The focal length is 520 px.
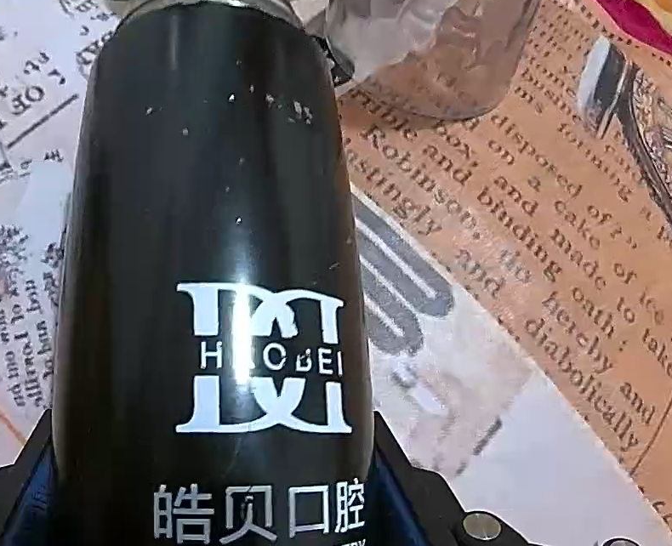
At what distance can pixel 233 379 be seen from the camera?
76mm

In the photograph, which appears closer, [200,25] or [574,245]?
[200,25]

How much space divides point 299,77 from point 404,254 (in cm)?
6.5

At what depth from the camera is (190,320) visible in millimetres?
78

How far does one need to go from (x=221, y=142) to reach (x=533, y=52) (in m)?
0.17

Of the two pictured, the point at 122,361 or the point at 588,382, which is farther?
the point at 588,382

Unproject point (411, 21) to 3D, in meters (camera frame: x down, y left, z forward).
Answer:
(-0.077, -0.027, 0.150)

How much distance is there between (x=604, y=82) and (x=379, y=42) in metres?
0.12

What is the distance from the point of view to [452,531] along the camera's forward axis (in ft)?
0.26

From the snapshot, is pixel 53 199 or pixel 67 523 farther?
pixel 53 199

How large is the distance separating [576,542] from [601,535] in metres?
0.01

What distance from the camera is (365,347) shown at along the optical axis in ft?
0.34

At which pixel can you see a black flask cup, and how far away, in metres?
[214, 283], 0.081 metres

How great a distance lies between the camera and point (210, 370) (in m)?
0.08

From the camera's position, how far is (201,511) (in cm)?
6.9

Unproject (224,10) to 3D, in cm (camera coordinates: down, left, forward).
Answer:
(-5.9, 2.2, 10.5)

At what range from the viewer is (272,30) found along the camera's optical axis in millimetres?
110

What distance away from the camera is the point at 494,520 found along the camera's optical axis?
8.1 cm
